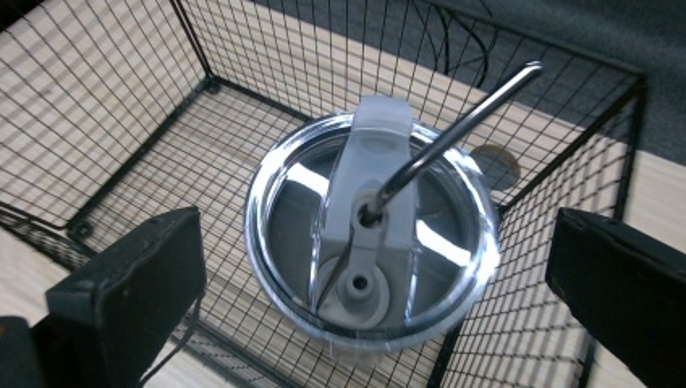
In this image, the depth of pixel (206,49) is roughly 389 mm.
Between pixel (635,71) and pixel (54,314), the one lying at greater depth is pixel (635,71).
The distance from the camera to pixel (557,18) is 1305 mm.
